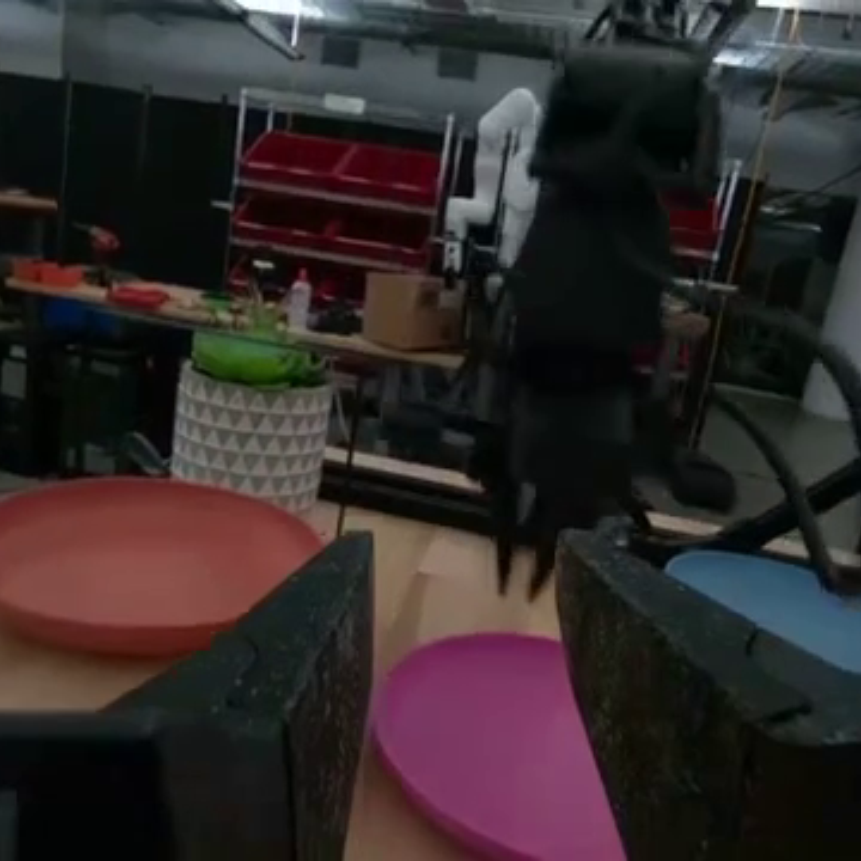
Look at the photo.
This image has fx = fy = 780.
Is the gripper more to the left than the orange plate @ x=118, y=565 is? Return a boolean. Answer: false
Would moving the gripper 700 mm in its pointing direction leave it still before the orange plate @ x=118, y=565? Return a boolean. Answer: false
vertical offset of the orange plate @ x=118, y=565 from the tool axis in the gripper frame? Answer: 194 mm down
